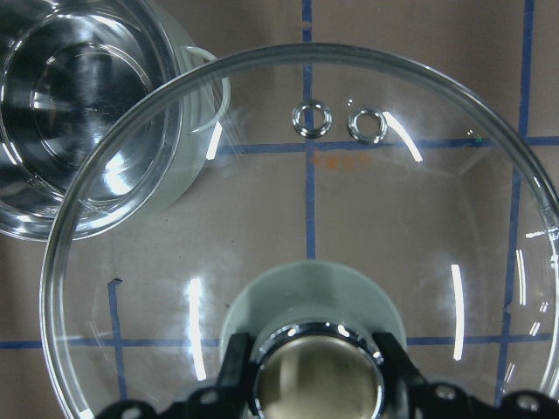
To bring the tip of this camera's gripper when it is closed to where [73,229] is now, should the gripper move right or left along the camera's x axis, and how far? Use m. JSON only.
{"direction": "left", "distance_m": 0.108}

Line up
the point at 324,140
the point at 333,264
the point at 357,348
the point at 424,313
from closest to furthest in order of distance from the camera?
the point at 357,348 → the point at 333,264 → the point at 324,140 → the point at 424,313

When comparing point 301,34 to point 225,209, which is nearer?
point 301,34

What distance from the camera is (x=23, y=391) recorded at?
0.527 meters

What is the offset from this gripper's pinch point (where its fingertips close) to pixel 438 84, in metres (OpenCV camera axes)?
(0.057, -0.113, 0.018)

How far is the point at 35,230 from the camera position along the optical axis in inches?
13.88

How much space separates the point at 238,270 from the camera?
48.6 centimetres

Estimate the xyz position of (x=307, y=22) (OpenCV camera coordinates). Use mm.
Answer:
(29, -202, 438)

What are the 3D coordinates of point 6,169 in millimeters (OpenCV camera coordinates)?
(-272, -39, 400)

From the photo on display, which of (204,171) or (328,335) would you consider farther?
(204,171)

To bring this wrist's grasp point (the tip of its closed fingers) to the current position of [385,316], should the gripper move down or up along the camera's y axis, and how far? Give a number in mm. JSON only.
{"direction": "up", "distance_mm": 18}

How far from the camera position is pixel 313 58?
183 millimetres

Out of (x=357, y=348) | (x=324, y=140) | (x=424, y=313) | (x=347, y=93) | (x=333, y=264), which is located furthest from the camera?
(x=424, y=313)

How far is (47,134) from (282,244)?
281 millimetres

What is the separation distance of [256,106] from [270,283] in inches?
13.25

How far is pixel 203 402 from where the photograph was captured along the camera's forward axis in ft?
0.353

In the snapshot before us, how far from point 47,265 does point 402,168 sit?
36.6 centimetres

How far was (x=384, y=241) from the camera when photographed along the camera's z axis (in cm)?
47.2

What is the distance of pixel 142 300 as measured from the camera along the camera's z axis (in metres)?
0.497

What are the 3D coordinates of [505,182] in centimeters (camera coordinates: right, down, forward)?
(24.7, -3.0, 44.8)

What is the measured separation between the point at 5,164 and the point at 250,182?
24.8 cm

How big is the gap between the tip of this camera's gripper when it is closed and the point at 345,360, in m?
0.039

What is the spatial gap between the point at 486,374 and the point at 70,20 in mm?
609

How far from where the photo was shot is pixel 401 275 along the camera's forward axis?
478 millimetres

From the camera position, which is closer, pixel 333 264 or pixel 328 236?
pixel 333 264

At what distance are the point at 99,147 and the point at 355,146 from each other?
31.3 centimetres

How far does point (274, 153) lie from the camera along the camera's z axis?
1.517 ft
